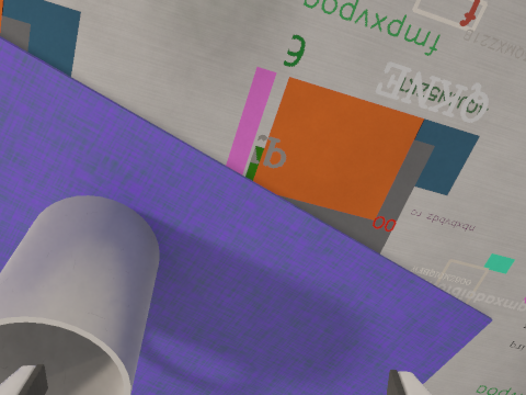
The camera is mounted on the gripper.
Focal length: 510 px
With respect to the gripper tips, the lateral displacement of the mug seen at x=69, y=286 is 3.0 inches left.
With respect to the gripper tips, the lateral displacement of the point at x=464, y=250 is 5.7 inches right.
With respect to the gripper tips, the lateral displacement of the point at x=460, y=145 is 5.1 inches right.
The tool-frame vertical offset from the gripper line to the point at x=460, y=145 comes out to 0.3 inches up.
The forward distance from the fingertips along the approach axis to the mug seen at x=69, y=286 is 3.9 inches.
